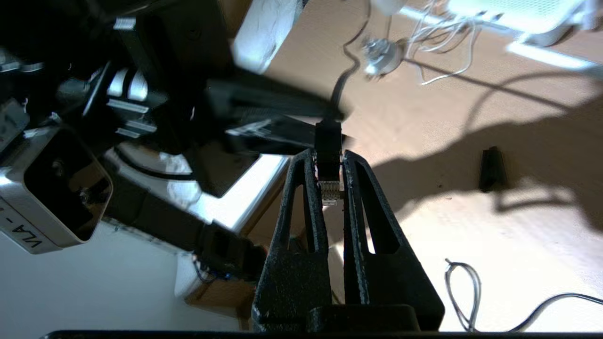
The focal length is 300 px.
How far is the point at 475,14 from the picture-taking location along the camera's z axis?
0.454 metres

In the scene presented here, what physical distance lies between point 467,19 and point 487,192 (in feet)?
0.973

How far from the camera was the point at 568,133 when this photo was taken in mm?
335

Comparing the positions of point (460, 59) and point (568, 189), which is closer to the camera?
point (568, 189)

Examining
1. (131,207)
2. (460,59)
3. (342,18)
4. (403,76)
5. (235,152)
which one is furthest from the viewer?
(342,18)

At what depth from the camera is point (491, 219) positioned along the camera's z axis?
0.371m

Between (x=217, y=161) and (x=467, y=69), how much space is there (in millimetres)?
435

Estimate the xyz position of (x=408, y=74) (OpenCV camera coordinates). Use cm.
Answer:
(19.9, -17.8, 56.2)

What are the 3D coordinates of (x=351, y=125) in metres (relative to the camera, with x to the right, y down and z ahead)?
(0.107, -0.098, 0.649)

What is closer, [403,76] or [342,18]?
[403,76]

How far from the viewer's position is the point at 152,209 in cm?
43.7

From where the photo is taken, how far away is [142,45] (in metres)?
0.137

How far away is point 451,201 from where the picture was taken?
0.419 metres

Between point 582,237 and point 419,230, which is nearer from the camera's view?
point 582,237

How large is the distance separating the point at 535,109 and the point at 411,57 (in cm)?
25.6

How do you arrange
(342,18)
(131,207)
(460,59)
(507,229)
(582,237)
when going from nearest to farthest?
(582,237) < (507,229) < (131,207) < (460,59) < (342,18)

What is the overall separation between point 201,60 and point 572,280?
385mm

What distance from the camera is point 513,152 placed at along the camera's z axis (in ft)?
1.229

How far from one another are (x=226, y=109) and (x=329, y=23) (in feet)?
2.691

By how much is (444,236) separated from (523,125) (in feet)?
0.563

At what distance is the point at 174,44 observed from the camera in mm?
147

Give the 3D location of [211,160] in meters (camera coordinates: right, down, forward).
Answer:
(-0.055, -0.006, 0.190)

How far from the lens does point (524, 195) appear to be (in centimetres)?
35.1
